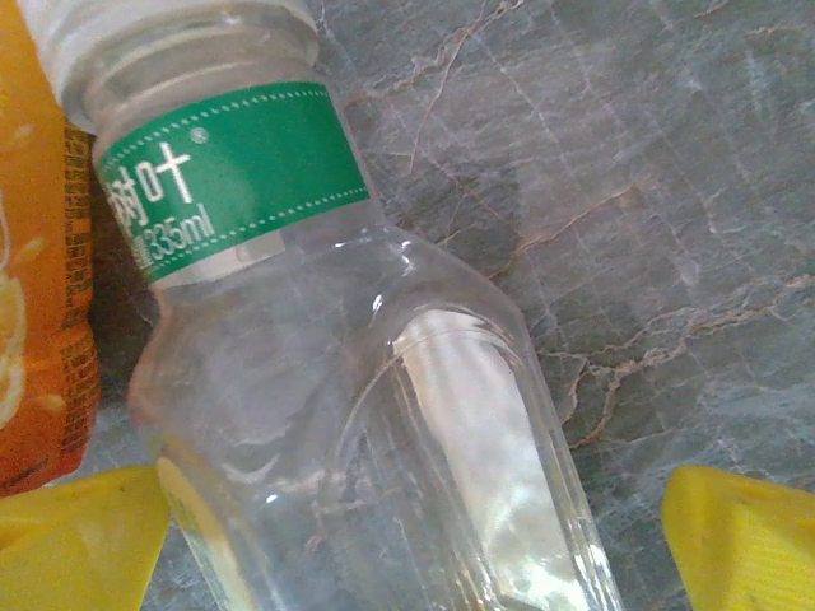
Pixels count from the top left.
- How far must you still advance to be level with the orange juice bottle at (38, 255)?
- The orange juice bottle at (38, 255) lies ahead of the gripper tips, along the gripper axis, by 2.0 cm.
- Please estimate the fingertips' distance from the green label at (261, 166).
- The distance from the fingertips to the green label at (261, 166) is 6.4 cm.
- In the tool frame, where vertically is the orange juice bottle at (38, 255) compared with the gripper's line of pointing?
- In gripper coordinates, the vertical delta from the gripper's pointing axis to the orange juice bottle at (38, 255) is 3.9 cm up.
